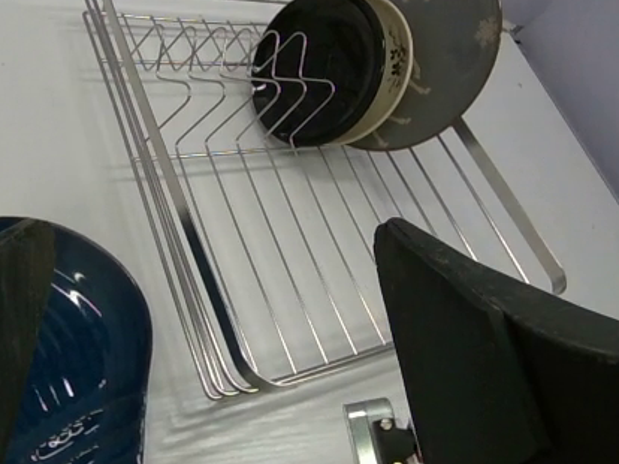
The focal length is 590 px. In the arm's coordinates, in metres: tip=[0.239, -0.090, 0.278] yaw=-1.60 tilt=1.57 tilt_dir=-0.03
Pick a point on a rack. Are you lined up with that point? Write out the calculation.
Rack: at (265, 223)
Going straight down, the gripper lands at: (59, 453)
Error right in the picture ≈ 0.145 m
Error up in the picture ≈ 0.206 m
Picture right, in the arm's axes = (cos(yaw), sin(yaw)) = (cos(-1.60), sin(-1.60)) = (-0.029, -1.000)
Picture up, in the arm's axes = (-sin(yaw), cos(yaw)) = (1.000, -0.029)
Move = error right · picture right + error up · picture up = 0.145 · (-0.029, -1.000) + 0.206 · (1.000, -0.029) = (0.202, -0.151) m
Target = tip + move = (0.239, -0.090) + (0.202, -0.151) = (0.441, -0.241) m
Distance to move = √(0.202² + (-0.151)²) = 0.252 m
Lined up (within 0.02 m)? 0.252 ≥ 0.02, so no
